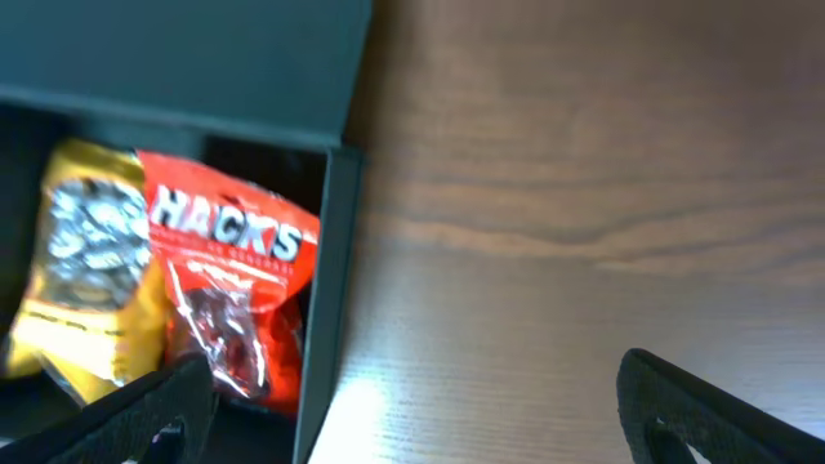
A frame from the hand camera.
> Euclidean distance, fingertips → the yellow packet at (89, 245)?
The yellow packet at (89, 245) is 248 millimetres away.
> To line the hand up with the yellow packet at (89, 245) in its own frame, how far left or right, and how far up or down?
Shift 193 millimetres to the left and 41 millimetres down.
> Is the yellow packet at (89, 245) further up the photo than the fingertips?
Yes.
